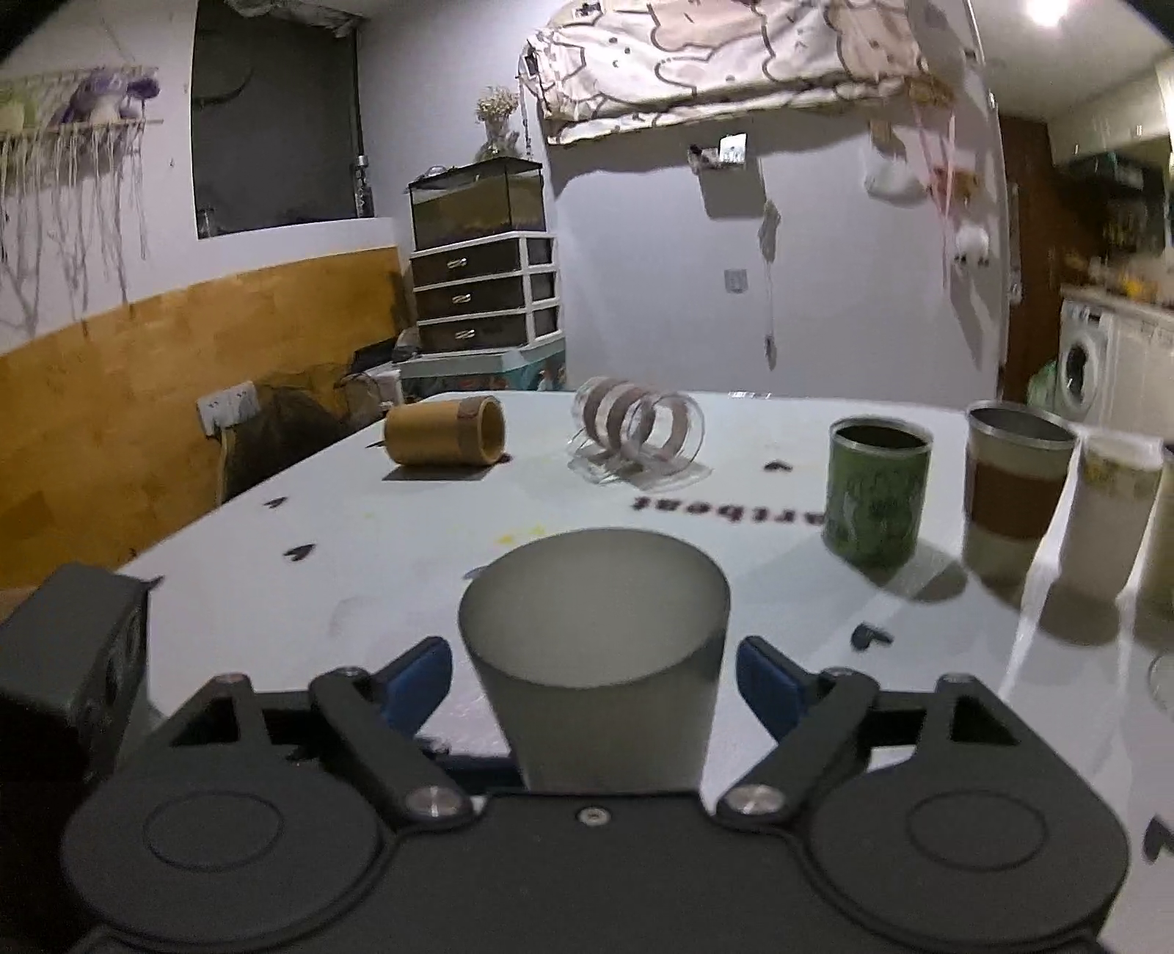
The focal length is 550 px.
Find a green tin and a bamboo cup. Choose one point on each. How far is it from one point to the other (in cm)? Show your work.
Green tin: pixel (877, 495), depth ≈ 30.9 cm
Bamboo cup: pixel (447, 439), depth ≈ 53.6 cm
Gap in the image plane ≈ 33.2 cm
Depth gap = 53.6 - 30.9 = 22.7 cm
Straight-line distance = √(gap in the image plane² + depth gap²) = √(33.2² + 22.7²) = 40.2 cm
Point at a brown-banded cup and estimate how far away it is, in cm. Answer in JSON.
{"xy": [1015, 492], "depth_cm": 25.5}
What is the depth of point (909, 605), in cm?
28.8
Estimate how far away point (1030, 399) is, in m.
2.397
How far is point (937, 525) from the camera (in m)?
0.363
